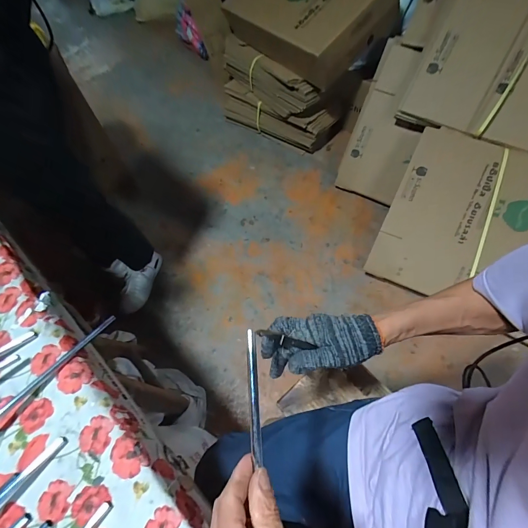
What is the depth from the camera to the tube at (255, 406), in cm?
29.4
